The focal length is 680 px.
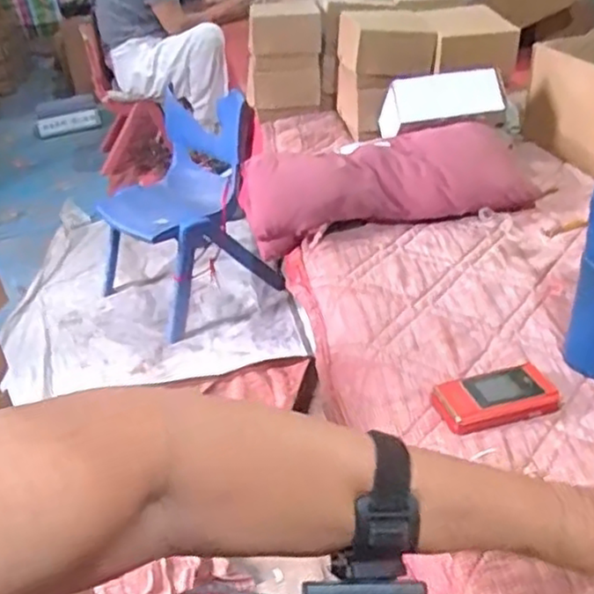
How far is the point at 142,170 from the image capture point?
229.2 cm

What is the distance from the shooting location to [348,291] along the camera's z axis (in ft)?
2.654

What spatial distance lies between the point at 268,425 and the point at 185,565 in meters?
0.778

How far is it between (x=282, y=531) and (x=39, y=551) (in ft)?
0.449

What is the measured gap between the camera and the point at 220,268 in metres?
1.704

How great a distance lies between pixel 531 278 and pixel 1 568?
69.2 cm

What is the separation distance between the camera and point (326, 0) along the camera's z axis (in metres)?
1.240

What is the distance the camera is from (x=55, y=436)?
11.27 inches

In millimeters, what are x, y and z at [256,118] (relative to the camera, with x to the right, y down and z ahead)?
(-82, -361, 1390)

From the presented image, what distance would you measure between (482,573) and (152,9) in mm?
1969

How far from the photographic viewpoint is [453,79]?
1.043 metres

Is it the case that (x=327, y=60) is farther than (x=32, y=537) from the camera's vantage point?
Yes

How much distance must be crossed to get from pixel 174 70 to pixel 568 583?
6.334 feet

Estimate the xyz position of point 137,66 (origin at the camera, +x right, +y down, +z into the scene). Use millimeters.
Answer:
(-512, -740, 2196)

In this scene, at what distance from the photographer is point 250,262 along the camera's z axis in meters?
1.661

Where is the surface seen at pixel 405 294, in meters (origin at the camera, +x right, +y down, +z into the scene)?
(0.124, -0.003, 0.794)

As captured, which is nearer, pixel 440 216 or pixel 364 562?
pixel 364 562

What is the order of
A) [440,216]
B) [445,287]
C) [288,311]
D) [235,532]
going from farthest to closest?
[288,311]
[440,216]
[445,287]
[235,532]

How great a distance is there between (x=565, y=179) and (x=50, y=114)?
2.177 metres

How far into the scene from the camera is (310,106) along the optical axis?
4.276 feet

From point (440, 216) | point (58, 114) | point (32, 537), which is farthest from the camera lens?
point (58, 114)

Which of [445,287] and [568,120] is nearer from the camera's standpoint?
[445,287]

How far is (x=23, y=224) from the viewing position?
200.8cm
